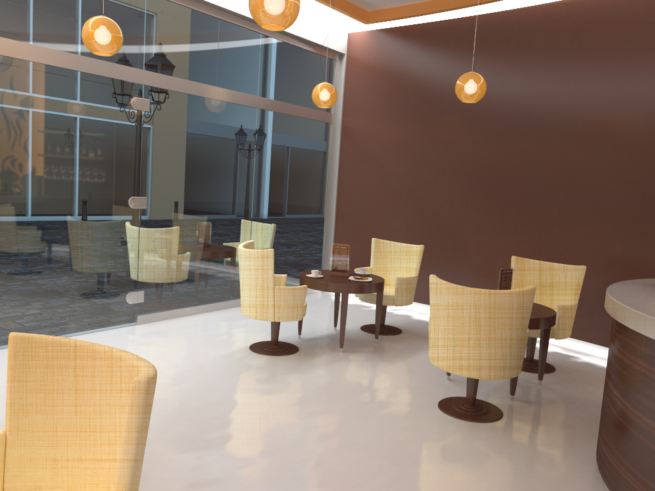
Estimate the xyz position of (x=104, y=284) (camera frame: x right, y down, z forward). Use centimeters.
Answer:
(-223, 39, 567)

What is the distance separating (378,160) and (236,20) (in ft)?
8.69

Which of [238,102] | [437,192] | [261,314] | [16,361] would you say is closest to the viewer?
[16,361]

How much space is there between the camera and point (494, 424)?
13.2 feet

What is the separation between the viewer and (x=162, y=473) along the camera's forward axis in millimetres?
3080

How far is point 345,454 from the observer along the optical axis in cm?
343

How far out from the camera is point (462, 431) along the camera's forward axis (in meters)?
3.87

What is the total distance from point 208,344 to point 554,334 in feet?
10.6

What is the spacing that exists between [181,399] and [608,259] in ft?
14.8

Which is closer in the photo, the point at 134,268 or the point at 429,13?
the point at 134,268

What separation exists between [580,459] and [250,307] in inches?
115

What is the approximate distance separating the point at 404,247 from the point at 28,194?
3927 millimetres

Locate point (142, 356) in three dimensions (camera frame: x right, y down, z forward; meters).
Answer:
(-1.64, 0.98, 5.01)

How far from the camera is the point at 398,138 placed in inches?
306

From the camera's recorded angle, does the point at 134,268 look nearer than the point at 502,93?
Yes

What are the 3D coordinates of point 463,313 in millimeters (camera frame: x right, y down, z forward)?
(927, 464, 3867)

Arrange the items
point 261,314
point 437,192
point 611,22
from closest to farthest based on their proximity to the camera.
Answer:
point 261,314 < point 611,22 < point 437,192

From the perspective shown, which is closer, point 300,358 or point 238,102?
point 300,358

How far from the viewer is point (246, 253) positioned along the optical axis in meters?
5.12

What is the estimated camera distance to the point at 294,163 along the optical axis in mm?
7730

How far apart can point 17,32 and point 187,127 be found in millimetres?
1893

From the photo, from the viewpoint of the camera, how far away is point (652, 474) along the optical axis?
2.65m

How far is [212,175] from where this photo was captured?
6604 millimetres
